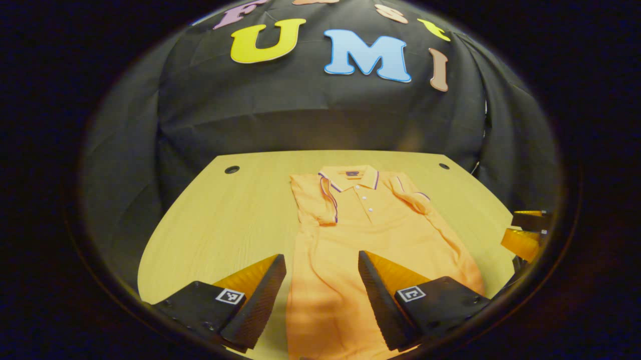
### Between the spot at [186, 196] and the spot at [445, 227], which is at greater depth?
the spot at [186, 196]

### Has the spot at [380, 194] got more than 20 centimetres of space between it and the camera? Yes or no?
yes

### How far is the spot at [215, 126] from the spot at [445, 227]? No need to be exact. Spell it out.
ninety-four centimetres

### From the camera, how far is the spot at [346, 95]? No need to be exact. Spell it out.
fifty-three centimetres

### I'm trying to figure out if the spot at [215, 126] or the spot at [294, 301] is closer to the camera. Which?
the spot at [294, 301]

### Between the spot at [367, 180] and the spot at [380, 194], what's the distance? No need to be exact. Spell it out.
seven centimetres

